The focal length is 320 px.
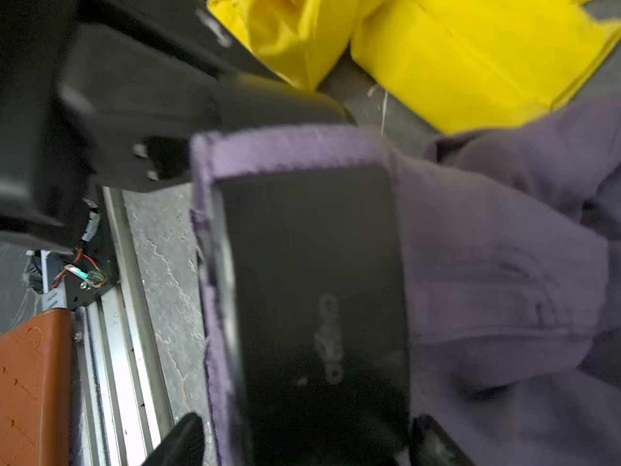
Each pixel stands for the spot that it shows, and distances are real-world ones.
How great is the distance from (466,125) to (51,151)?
28.5cm

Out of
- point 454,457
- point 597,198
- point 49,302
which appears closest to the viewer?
point 454,457

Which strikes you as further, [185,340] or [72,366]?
[72,366]

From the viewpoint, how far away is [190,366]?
0.996 feet

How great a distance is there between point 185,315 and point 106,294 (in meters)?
0.12

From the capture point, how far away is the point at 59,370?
0.33 metres

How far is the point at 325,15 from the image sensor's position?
0.29m

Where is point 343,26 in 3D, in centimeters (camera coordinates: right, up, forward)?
(3.2, 18.4, 31.7)

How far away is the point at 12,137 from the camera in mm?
76

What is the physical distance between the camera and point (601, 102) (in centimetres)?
21.2

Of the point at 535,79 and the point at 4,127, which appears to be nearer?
the point at 4,127

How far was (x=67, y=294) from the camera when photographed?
382mm

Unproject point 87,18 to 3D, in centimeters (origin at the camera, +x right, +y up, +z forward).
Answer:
(-6.2, 5.5, 9.2)

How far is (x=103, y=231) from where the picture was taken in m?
0.40

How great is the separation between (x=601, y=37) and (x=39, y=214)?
0.38 m

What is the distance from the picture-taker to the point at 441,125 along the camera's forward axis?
11.32 inches

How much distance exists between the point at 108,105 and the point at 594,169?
9.91 inches

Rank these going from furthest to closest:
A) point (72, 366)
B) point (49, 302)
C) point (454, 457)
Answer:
point (49, 302)
point (72, 366)
point (454, 457)

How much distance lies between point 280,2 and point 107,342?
0.36m

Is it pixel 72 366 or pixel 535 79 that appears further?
pixel 72 366

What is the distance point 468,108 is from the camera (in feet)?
0.93

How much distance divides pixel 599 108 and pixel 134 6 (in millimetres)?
264

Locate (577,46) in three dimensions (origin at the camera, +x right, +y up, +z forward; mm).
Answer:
(218, 141, 267)
